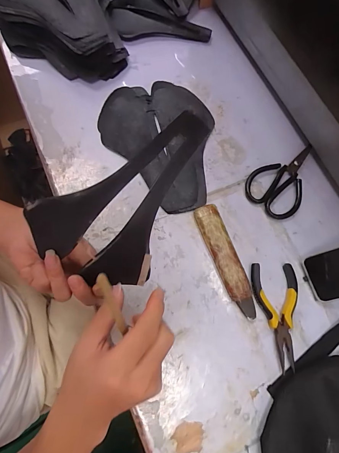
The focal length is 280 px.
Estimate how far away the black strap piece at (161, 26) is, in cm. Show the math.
Edges: (113, 27), (211, 30)
Real size parallel to the image plane ≈ 20.5 cm
Apparent size = √((211 − 113)² + (30 − 27)²) = 98 px
Depth = focal length × real size ÷ apparent size = 280 × 20.5 ÷ 98 = 58.6 cm
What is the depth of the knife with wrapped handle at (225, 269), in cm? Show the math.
Edges: (202, 206), (253, 319)
Real size parallel to the image plane ≈ 19.8 cm
Apparent size = √((253 − 202)² + (319 − 206)²) = 124 px
Depth = focal length × real size ÷ apparent size = 280 × 19.8 ÷ 124 = 44.7 cm
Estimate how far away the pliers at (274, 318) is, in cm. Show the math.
Edges: (284, 264), (283, 375)
Real size parallel to the image plane ≈ 16.8 cm
Apparent size = √((284 − 283)² + (375 − 264)²) = 111 px
Depth = focal length × real size ÷ apparent size = 280 × 16.8 ÷ 111 = 42.4 cm
